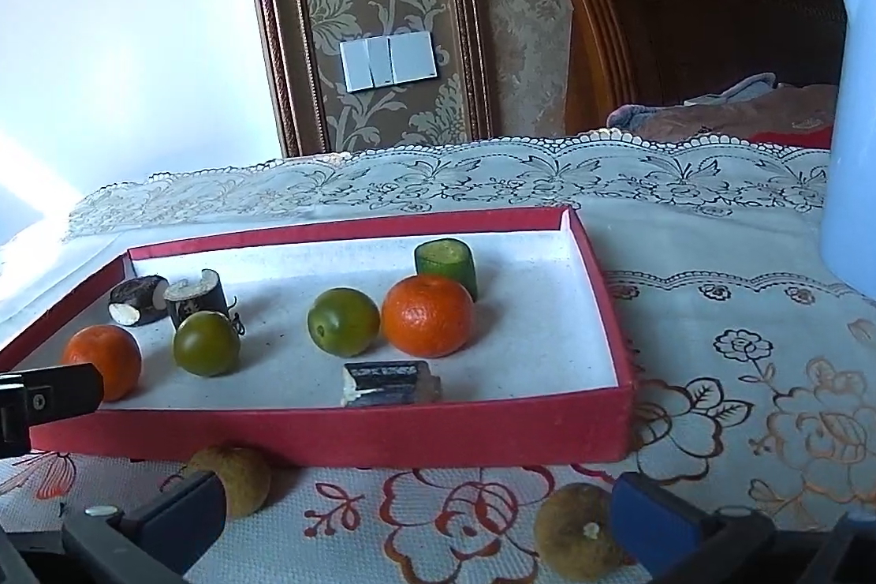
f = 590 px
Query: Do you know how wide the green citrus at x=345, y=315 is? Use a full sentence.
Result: To fit around the green citrus at x=345, y=315, the fingers should spread 3 centimeters.
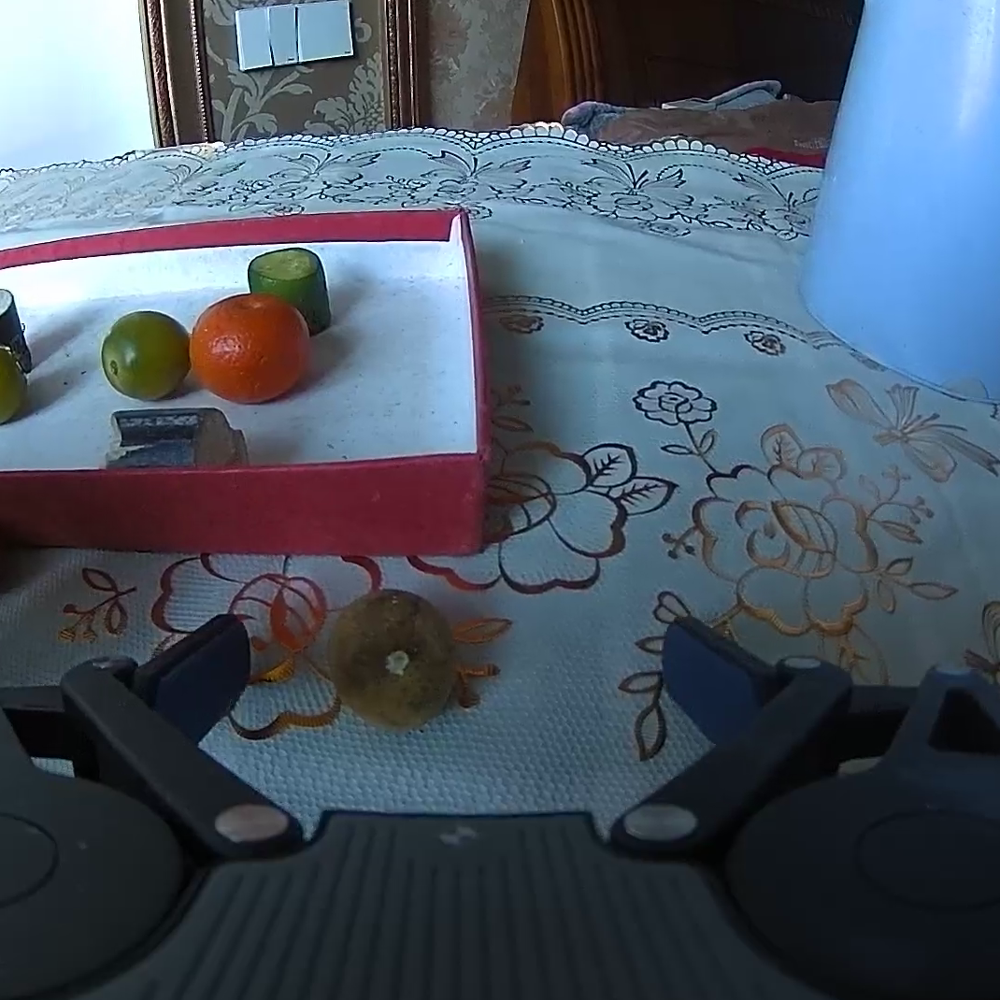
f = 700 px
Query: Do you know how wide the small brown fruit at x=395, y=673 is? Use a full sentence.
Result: To fit around the small brown fruit at x=395, y=673, the fingers should spread 3 centimeters.
